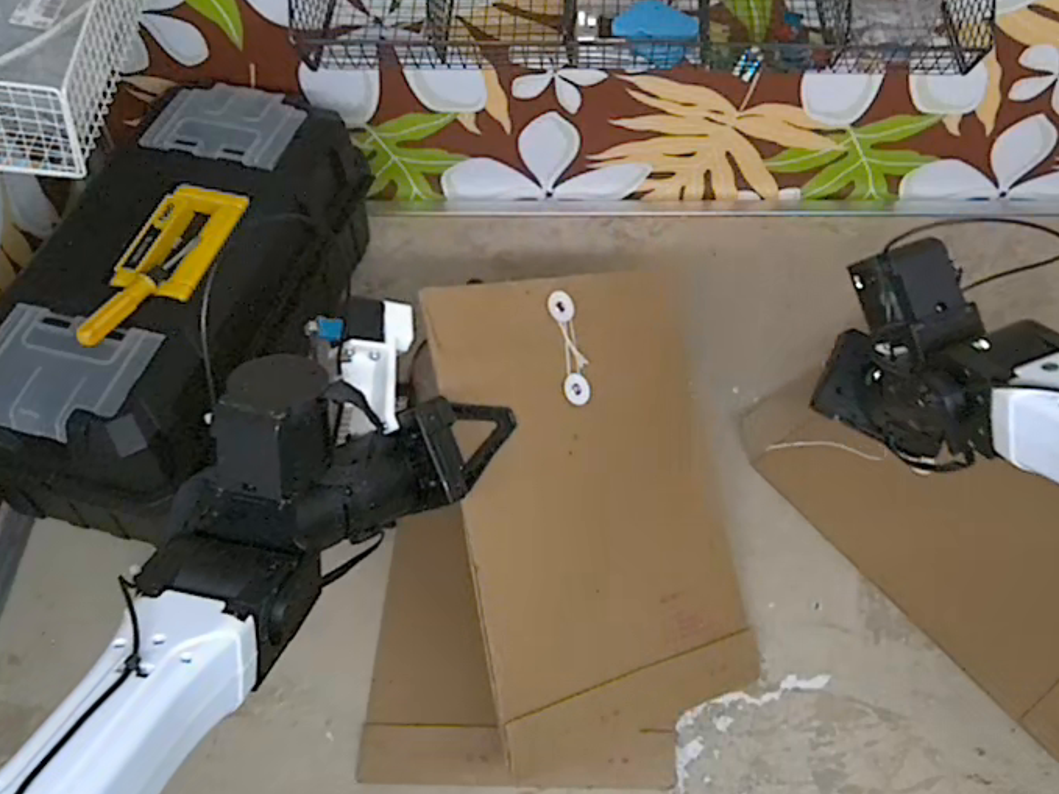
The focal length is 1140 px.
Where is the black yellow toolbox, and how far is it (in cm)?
(134, 382), 86.6 cm
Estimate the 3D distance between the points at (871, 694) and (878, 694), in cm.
0.6
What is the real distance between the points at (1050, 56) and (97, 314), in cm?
89.3
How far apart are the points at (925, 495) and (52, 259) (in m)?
0.78
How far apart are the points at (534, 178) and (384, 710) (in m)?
0.59
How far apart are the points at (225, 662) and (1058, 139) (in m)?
0.99
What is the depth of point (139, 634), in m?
0.56
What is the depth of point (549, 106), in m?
1.17
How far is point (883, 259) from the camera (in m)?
0.76
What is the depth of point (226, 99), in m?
1.07
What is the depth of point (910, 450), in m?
0.85
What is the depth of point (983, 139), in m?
1.21
